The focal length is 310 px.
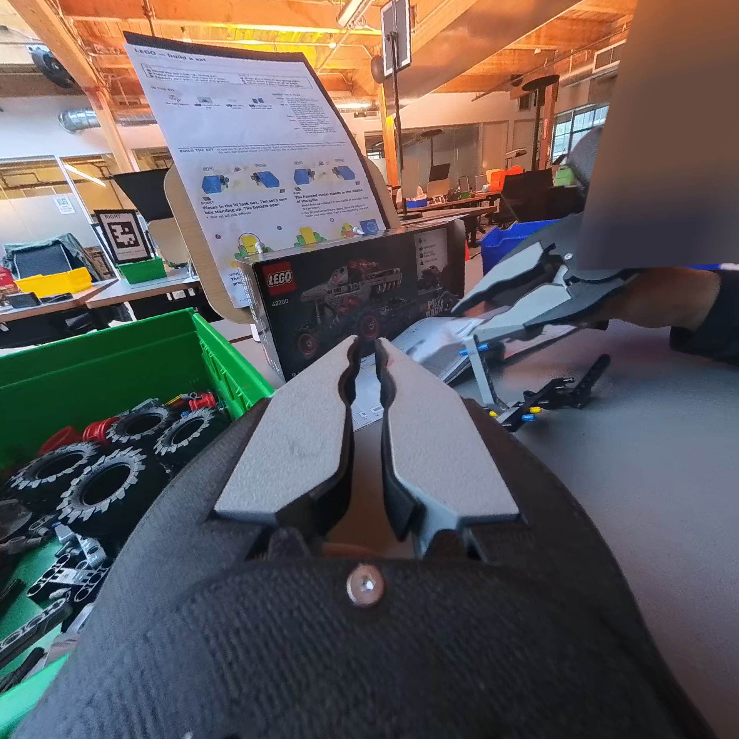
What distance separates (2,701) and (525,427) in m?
0.28

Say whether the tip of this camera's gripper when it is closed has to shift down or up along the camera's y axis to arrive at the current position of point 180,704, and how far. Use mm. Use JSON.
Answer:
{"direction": "down", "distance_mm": 57}

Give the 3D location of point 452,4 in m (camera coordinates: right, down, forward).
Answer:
(1.116, -4.886, 4.154)

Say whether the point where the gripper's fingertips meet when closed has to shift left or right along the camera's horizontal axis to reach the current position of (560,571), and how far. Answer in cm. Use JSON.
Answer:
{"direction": "right", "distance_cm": 3.4}

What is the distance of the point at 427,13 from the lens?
4558 mm

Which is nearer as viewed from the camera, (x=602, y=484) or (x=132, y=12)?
(x=602, y=484)

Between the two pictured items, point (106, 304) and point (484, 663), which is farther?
point (106, 304)

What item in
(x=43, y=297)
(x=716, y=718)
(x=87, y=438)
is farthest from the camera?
(x=43, y=297)

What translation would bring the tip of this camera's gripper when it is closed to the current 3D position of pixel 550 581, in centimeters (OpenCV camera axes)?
(3.2, 5.2, -9.8)

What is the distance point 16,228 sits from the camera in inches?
186.85

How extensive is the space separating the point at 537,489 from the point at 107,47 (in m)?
7.06

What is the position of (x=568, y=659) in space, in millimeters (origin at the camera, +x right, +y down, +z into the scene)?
(27, 40, 43)

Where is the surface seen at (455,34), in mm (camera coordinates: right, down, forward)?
(1220, -4772, 4416)

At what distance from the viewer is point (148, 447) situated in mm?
256

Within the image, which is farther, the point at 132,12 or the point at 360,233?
the point at 132,12

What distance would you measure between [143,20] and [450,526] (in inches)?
237.46

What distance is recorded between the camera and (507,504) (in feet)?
0.22

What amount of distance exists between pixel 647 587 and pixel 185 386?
0.40m

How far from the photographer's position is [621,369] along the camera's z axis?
1.005ft

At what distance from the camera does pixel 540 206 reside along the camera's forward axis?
3114 mm

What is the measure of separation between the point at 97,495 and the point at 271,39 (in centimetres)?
718.5

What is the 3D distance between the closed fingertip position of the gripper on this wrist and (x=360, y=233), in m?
0.41

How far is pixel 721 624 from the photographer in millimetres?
132

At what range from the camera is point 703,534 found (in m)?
0.16

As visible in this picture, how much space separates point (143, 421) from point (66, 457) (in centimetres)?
5.5

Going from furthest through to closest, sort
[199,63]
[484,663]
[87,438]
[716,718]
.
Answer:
[199,63]
[87,438]
[716,718]
[484,663]

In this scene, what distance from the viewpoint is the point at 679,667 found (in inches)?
4.81
